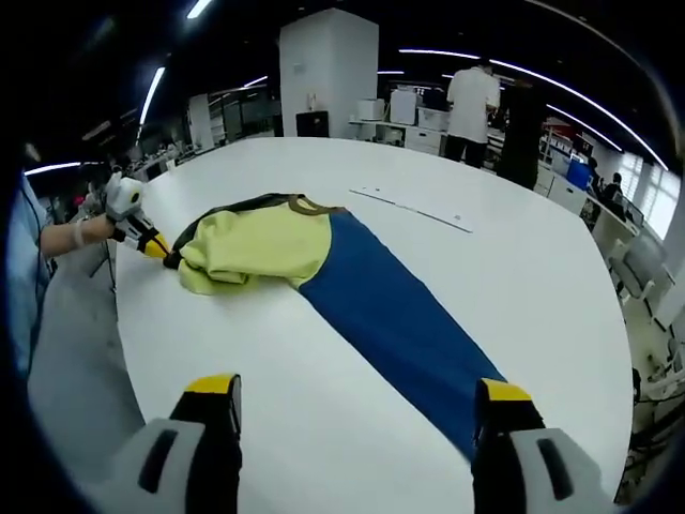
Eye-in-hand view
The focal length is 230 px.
Q1. Between the point at x=303, y=161 and the blue panel at x=396, y=322, how far is it? [cm]
A1. That's roughly 73.4 cm.

Q2. Between the point at x=307, y=212 and the point at x=225, y=267, how far is it? [cm]
A2. That's roughly 21.3 cm.

Q3. Between the point at x=363, y=111 and the point at x=411, y=377, how far is it? [cm]
A3. That's roughly 275.4 cm.

